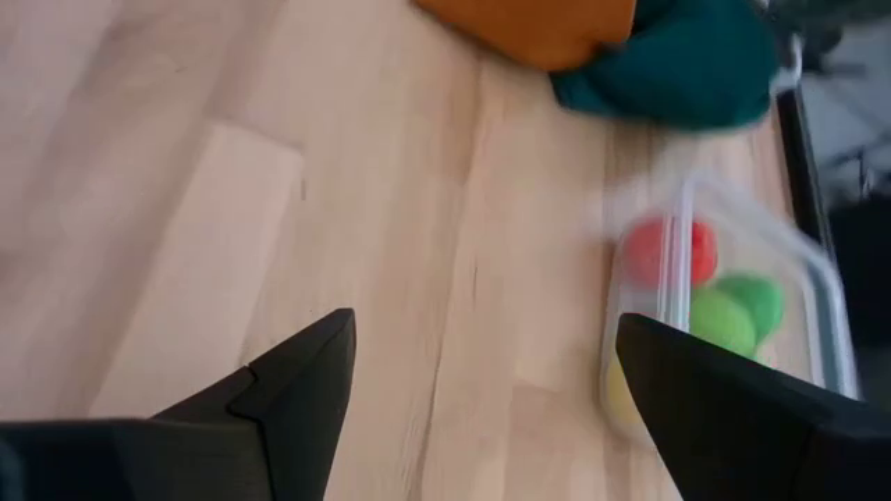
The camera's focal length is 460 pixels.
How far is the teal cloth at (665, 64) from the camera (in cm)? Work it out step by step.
Actual span: about 13.9 cm
Opposite edges: (586, 64), (778, 64)
Span in pixels = 778 - 586 = 192 px
Depth = focal length * actual span / span in pixels = 460 * 13.9 / 192 = 33.3 cm
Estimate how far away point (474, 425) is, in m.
0.23
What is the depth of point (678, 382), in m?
0.09
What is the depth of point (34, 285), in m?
0.16
